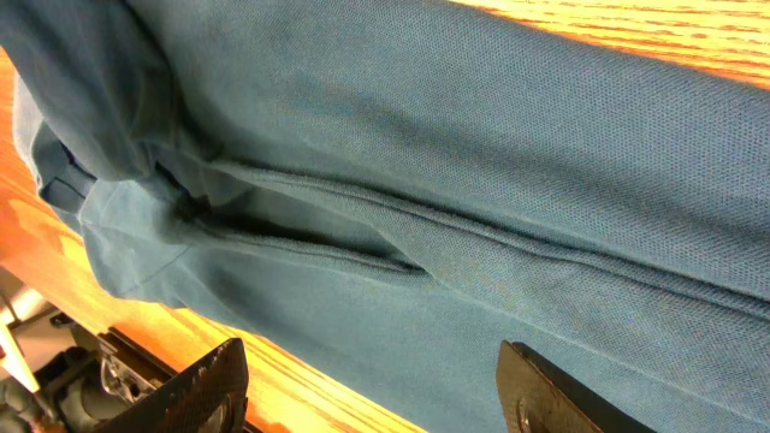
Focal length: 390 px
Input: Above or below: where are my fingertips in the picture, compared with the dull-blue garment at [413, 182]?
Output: Below.
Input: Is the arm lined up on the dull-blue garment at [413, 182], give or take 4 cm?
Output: yes
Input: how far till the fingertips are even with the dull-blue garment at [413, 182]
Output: About 3.5 in.
